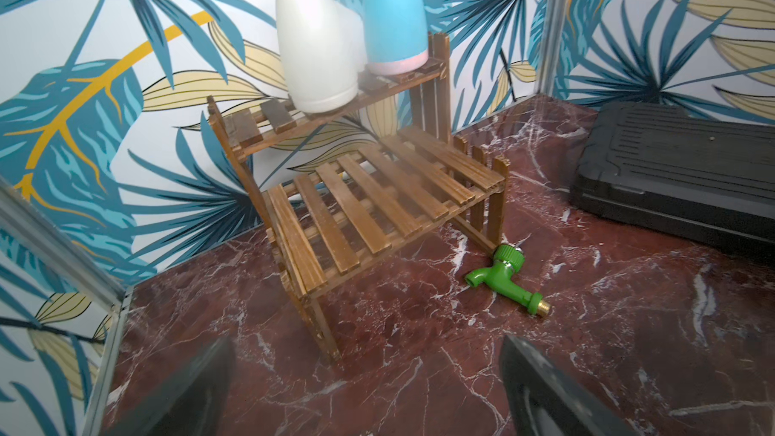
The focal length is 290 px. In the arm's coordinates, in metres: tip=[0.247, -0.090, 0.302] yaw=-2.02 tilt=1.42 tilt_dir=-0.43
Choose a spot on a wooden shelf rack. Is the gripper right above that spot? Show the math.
Wooden shelf rack: at (377, 207)
Where the gripper would land: below the image
Error right in the image ~ -0.006 m
Error up in the image ~ 0.248 m
Image right, in the arm's axes = (cos(yaw), sin(yaw)) = (cos(-2.02), sin(-2.02)) = (-0.434, -0.901)
Image up, in the arm's axes = (-sin(yaw), cos(yaw)) = (0.901, -0.434)
Move = error right * image right + error up * image up = -0.006 * (-0.434, -0.901) + 0.248 * (0.901, -0.434) = (0.226, -0.102) m
New position = tip + move = (0.247, -0.090) + (0.226, -0.102) = (0.473, -0.192) m
Length of the move = sqrt(0.226**2 + (-0.102)**2) = 0.248 m
Lined up (within 0.02 m)? 0.248 >= 0.02, so no
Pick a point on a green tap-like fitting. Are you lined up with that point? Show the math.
Green tap-like fitting: at (501, 277)
Where the gripper would land: below the image
Error right in the image ~ 0.155 m
Error up in the image ~ 0.215 m
Image right, in the arm's axes = (cos(yaw), sin(yaw)) = (cos(-2.02), sin(-2.02)) = (-0.434, -0.901)
Image up, in the arm's axes = (-sin(yaw), cos(yaw)) = (0.901, -0.434)
Move = error right * image right + error up * image up = 0.155 * (-0.434, -0.901) + 0.215 * (0.901, -0.434) = (0.126, -0.233) m
New position = tip + move = (0.247, -0.090) + (0.126, -0.233) = (0.373, -0.323) m
Length of the move = sqrt(0.126**2 + (-0.233)**2) = 0.265 m
Lined up (within 0.02 m)? 0.265 >= 0.02, so no
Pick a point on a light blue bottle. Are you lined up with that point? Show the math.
Light blue bottle: at (392, 3)
Where the gripper would land: below the image
Error right in the image ~ 0.042 m
Error up in the image ~ 0.340 m
Image right, in the arm's axes = (cos(yaw), sin(yaw)) = (cos(-2.02), sin(-2.02)) = (-0.434, -0.901)
Image up, in the arm's axes = (-sin(yaw), cos(yaw)) = (0.901, -0.434)
Move = error right * image right + error up * image up = 0.042 * (-0.434, -0.901) + 0.340 * (0.901, -0.434) = (0.288, -0.185) m
New position = tip + move = (0.247, -0.090) + (0.288, -0.185) = (0.535, -0.275) m
Length of the move = sqrt(0.288**2 + (-0.185)**2) = 0.342 m
Lined up (within 0.02 m)? 0.342 >= 0.02, so no
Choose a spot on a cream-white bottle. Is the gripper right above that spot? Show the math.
Cream-white bottle: at (311, 34)
Where the gripper would land: below the image
Error right in the image ~ -0.047 m
Error up in the image ~ 0.267 m
Image right, in the arm's axes = (cos(yaw), sin(yaw)) = (cos(-2.02), sin(-2.02)) = (-0.434, -0.901)
Image up, in the arm's axes = (-sin(yaw), cos(yaw)) = (0.901, -0.434)
Move = error right * image right + error up * image up = -0.047 * (-0.434, -0.901) + 0.267 * (0.901, -0.434) = (0.261, -0.074) m
New position = tip + move = (0.247, -0.090) + (0.261, -0.074) = (0.508, -0.164) m
Length of the move = sqrt(0.261**2 + (-0.074)**2) = 0.271 m
Lined up (within 0.02 m)? 0.271 >= 0.02, so no
